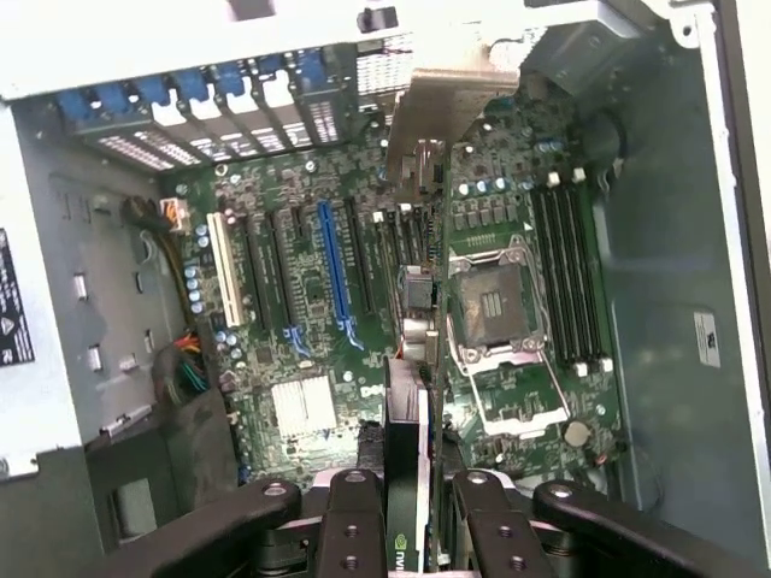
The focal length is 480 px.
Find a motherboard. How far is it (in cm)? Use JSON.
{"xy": [304, 255], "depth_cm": 36.7}
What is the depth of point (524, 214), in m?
0.371
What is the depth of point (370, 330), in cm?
37.0
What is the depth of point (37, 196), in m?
0.224
